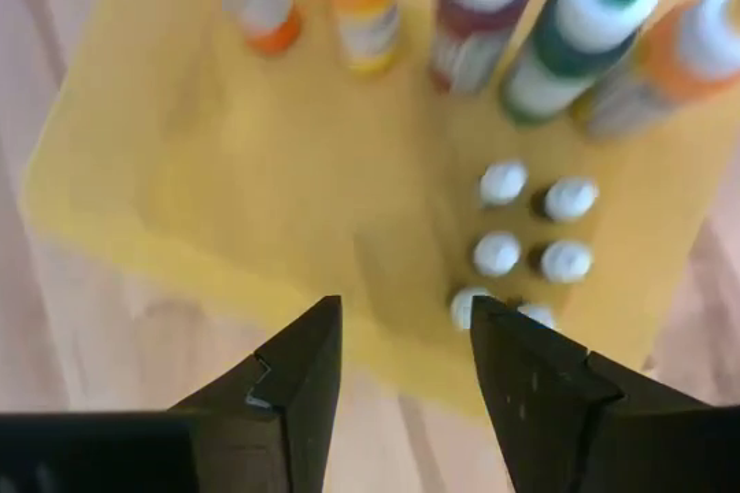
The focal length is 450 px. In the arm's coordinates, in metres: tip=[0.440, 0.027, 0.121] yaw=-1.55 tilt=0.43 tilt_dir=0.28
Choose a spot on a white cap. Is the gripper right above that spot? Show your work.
White cap: at (499, 248)
Where the gripper would land: (422, 295)
Gap right in the picture ~ 0.033 m
Gap up in the picture ~ 0.022 m
Picture right, in the arm's axes = (cos(yaw), sin(yaw)) = (cos(-1.55), sin(-1.55)) = (0.021, -1.000)
Picture up, in the arm's axes = (-sin(yaw), cos(yaw)) = (1.000, 0.021)
Move = gap right * picture right + gap up * picture up = 0.033 * (0.021, -1.000) + 0.022 * (1.000, 0.021) = (0.023, -0.033) m
Goal = tip + move = (0.440, 0.027) + (0.023, -0.033) = (0.463, -0.006) m
Distance to move = sqrt(0.023**2 + (-0.033)**2) = 0.040 m
Lined up (within 0.02 m)? 0.040 >= 0.02, so no
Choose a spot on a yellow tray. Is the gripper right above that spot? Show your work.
Yellow tray: at (258, 177)
Where the gripper would land: (422, 295)
Gap right in the picture ~ -0.088 m
Gap up in the picture ~ 0.064 m
Picture right, in the arm's axes = (cos(yaw), sin(yaw)) = (cos(-1.55), sin(-1.55)) = (0.021, -1.000)
Picture up, in the arm's axes = (-sin(yaw), cos(yaw)) = (1.000, 0.021)
Move = gap right * picture right + gap up * picture up = -0.088 * (0.021, -1.000) + 0.064 * (1.000, 0.021) = (0.062, 0.089) m
Goal = tip + move = (0.440, 0.027) + (0.062, 0.089) = (0.502, 0.116) m
Distance to move = sqrt(0.062**2 + 0.089**2) = 0.108 m
Lined up (within 0.02 m)? 0.108 >= 0.02, so no
